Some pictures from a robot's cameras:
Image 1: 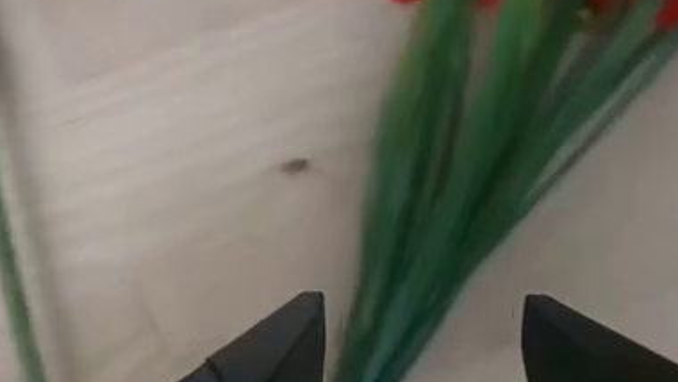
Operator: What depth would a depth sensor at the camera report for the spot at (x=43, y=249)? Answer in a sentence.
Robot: That's 13.6 cm.
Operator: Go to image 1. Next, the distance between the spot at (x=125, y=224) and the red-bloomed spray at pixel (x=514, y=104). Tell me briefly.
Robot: Looks like 9.1 cm.
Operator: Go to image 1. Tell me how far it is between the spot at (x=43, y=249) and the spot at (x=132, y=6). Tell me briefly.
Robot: ~5.9 cm
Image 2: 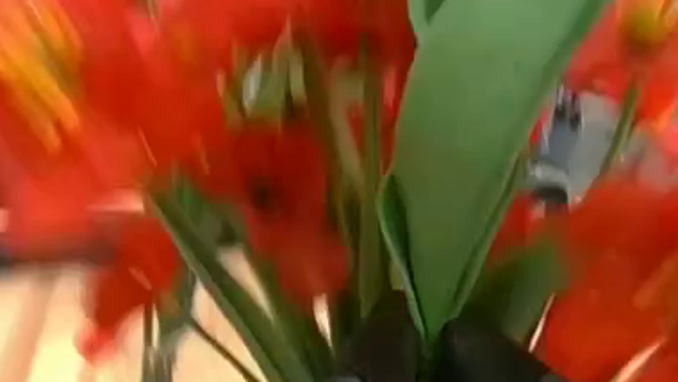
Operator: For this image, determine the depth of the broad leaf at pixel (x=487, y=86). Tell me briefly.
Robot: Approximately 8.6 cm.
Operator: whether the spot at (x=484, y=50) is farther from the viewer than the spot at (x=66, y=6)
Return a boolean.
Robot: false
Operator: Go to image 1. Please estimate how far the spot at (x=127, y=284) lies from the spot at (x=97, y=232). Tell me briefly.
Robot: 1.4 cm or so.
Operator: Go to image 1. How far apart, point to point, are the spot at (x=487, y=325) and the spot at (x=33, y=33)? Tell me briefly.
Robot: Roughly 12.3 cm.
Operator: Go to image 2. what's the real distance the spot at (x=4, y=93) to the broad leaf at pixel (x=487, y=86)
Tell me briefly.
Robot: ~9.6 cm
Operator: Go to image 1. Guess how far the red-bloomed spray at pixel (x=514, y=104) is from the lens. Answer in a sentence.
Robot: The red-bloomed spray at pixel (x=514, y=104) sits about 12.2 cm away.
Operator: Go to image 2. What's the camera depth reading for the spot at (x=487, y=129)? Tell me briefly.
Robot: 8.7 cm from the camera.
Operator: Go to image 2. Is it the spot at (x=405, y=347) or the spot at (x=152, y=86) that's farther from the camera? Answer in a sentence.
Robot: The spot at (x=152, y=86) lies farther out.
